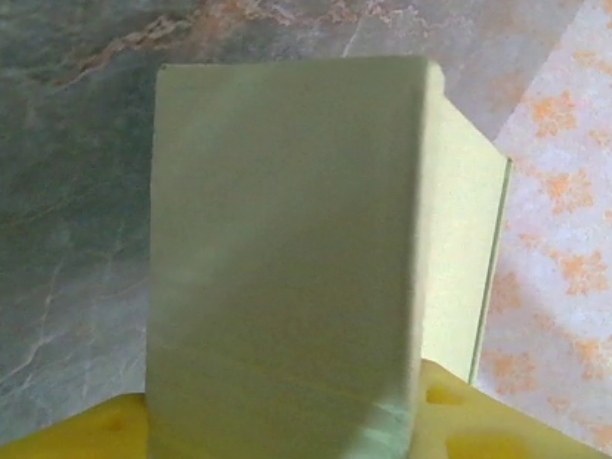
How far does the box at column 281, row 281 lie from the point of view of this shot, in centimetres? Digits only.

7.2

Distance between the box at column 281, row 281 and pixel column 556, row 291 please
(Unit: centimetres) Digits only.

68.1

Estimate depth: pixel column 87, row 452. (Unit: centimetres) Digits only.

7.1

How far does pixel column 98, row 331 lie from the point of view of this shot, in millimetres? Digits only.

130

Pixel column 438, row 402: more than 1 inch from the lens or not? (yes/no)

yes

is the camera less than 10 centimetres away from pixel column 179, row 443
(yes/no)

yes

